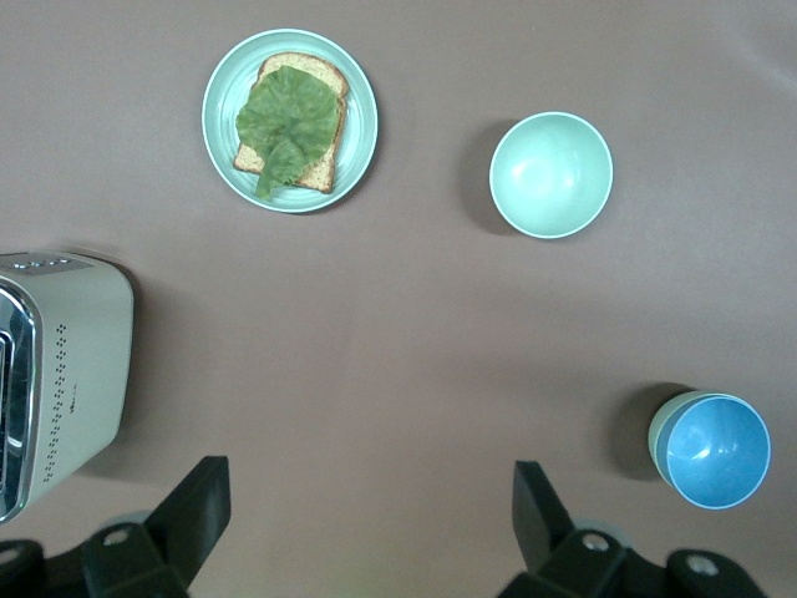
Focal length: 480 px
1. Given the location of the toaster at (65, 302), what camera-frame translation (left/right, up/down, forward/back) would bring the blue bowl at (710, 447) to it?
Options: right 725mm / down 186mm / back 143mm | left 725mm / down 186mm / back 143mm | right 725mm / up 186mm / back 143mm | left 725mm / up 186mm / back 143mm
left 725mm / up 186mm / back 143mm
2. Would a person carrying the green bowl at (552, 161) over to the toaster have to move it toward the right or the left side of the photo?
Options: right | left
left
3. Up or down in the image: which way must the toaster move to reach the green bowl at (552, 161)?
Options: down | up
up
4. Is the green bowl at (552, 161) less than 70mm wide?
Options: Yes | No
No
